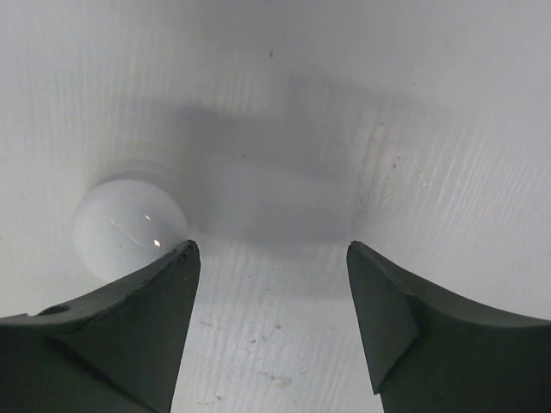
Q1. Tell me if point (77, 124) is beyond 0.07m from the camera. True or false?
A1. True

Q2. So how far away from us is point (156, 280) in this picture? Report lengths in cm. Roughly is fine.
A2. 10

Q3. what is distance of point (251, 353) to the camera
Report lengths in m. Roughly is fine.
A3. 0.18

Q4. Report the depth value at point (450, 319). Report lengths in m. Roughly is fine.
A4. 0.07

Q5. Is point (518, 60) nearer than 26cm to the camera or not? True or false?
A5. True

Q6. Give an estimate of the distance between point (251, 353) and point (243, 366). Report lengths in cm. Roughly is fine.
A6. 1

